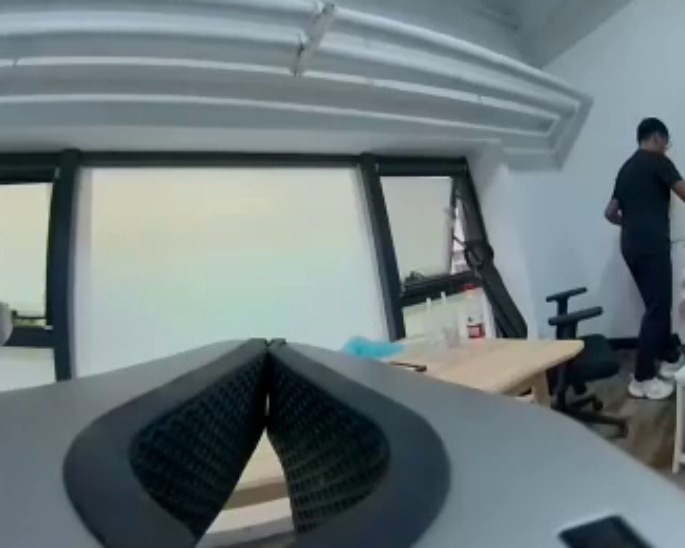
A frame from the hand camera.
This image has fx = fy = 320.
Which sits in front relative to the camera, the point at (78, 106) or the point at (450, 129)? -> The nearer one is the point at (78, 106).
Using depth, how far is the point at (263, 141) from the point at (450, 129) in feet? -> approx 4 feet
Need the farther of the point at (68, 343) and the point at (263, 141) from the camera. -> The point at (263, 141), it's more distant.
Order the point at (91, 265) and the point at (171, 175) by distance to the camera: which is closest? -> The point at (91, 265) is closer.
